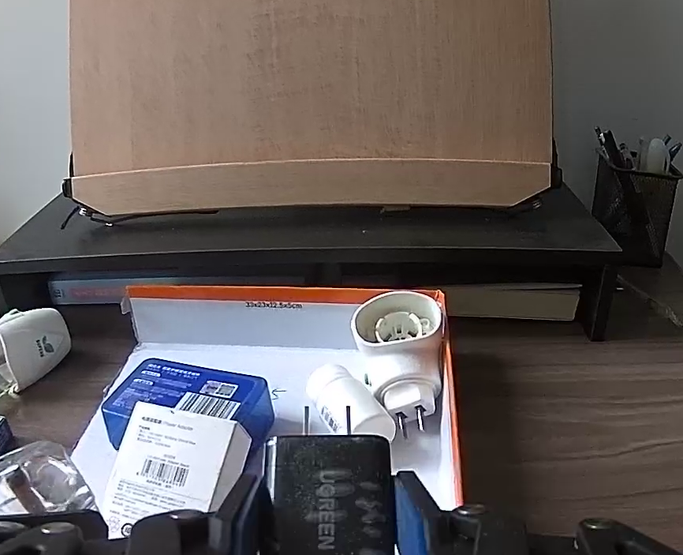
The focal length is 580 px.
If you measured from the camera, would the black riser shelf near [304, 251] or the wooden desk near [634, 440] be closer?
the wooden desk
If I'm looking through this camera, how far away is the surface at [165, 395]?
about 329 mm
Distance of the surface at [220, 364] relative to the wooden desk near [634, 440]?
about 288 mm
How far from the camera would you say the surface at [682, 381] is?
about 380 mm
